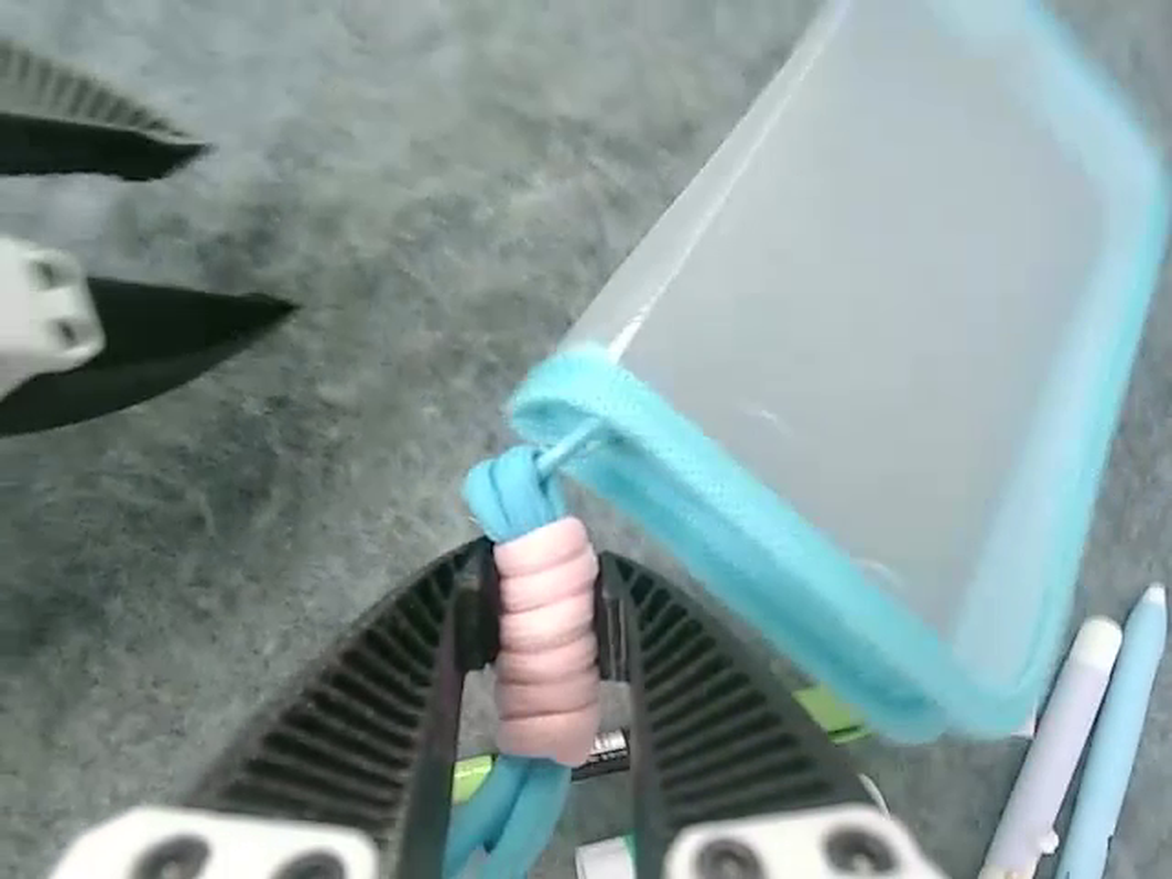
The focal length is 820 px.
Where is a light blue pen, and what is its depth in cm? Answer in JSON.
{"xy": [1128, 691], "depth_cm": 24.6}
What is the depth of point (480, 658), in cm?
12.2
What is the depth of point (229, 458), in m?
0.218
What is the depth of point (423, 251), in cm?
23.2
